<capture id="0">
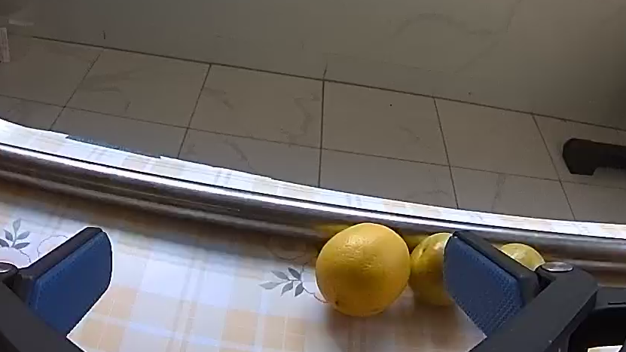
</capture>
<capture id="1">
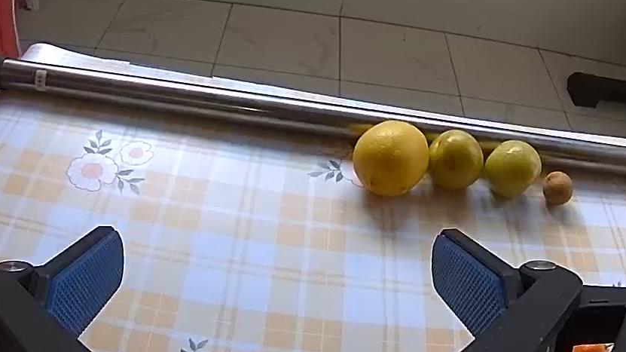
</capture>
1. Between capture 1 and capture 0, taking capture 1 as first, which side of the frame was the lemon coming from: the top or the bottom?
the top
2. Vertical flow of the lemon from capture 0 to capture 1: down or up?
up
